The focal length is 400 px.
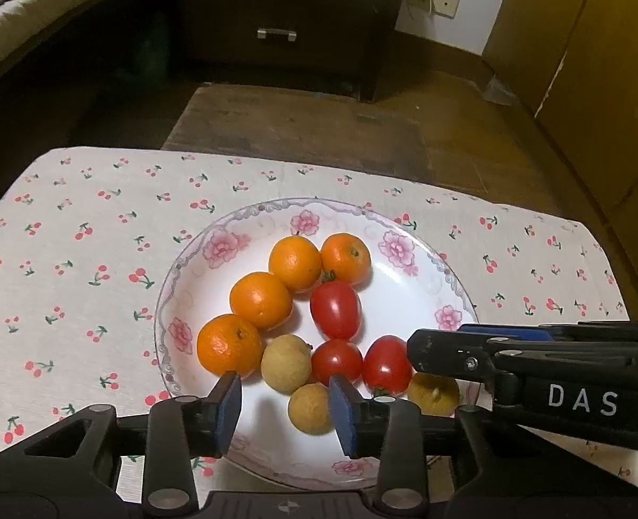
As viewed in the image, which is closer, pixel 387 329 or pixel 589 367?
pixel 589 367

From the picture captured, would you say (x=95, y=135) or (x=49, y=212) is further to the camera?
(x=95, y=135)

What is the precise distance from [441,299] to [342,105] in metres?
0.308

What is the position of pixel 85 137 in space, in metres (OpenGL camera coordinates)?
(-0.367, 0.203, -0.534)

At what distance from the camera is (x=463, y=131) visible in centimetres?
104.2

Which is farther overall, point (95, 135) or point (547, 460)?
point (95, 135)

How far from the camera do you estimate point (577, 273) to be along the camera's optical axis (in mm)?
326

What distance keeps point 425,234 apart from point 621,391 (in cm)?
25.5

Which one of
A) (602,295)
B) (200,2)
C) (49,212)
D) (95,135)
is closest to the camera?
(49,212)

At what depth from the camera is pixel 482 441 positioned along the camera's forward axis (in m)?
0.077

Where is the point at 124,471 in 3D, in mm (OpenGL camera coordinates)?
(-100, -108, -165)

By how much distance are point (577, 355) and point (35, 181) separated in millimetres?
388

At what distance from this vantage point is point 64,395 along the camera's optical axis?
18.2 cm

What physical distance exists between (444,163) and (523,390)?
89.1cm

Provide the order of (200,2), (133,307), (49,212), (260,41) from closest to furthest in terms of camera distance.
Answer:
(133,307), (49,212), (200,2), (260,41)

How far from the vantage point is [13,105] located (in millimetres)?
318

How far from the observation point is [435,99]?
3.746 feet

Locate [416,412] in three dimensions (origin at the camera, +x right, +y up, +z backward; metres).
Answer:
(0.026, -0.039, -0.094)

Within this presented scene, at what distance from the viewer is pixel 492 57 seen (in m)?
1.177

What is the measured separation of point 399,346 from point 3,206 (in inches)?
13.00

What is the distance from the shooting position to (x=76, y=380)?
18.9 centimetres

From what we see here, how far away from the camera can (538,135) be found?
0.970 m

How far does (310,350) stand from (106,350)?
122mm
